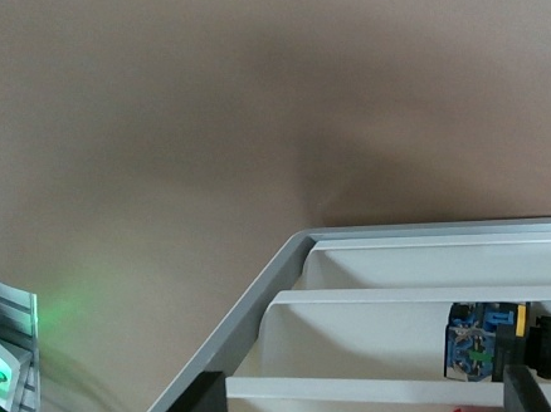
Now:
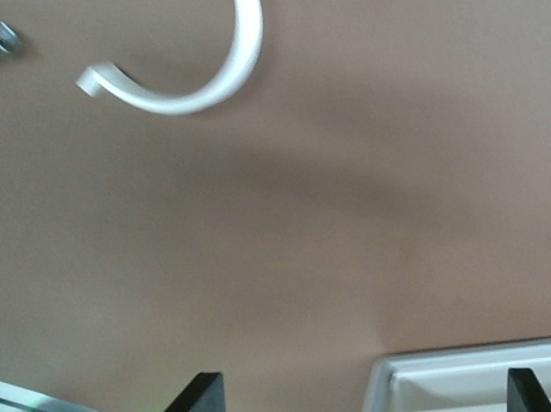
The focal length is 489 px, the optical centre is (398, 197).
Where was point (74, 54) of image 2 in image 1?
out of view
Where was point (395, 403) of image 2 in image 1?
[306, 283]
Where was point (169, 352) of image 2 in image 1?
[55, 206]
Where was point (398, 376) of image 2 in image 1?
[315, 250]
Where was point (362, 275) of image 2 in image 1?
[280, 111]
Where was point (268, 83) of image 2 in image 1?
out of view
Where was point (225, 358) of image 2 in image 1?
[120, 219]
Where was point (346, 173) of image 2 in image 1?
out of view
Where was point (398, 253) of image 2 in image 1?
[325, 78]
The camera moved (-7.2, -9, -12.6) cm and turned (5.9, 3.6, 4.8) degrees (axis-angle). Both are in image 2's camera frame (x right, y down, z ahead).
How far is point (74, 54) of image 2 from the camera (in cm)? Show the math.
Same point in image 1: out of view, so can't triangulate
Estimated depth ≈ 42.3 cm
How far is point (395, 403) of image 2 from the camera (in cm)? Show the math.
Same point in image 1: (306, 283)
Lens distortion: small
Without the rotation = (306, 283) rotated by (-5.9, -3.6, -4.8) degrees = (281, 347)
Parallax in x = 281 − 395 = -114 px
Pixels from centre = 281 − 398 = -117 px
Depth = (focal length × move right − pixels from centre × move ahead) / parallax = (489 × (-7.2) − (-117) × (-12.6)) / (-114) = (-3520.8 − 1474.2) / (-114) = -4995 / (-114) = 43.8 cm
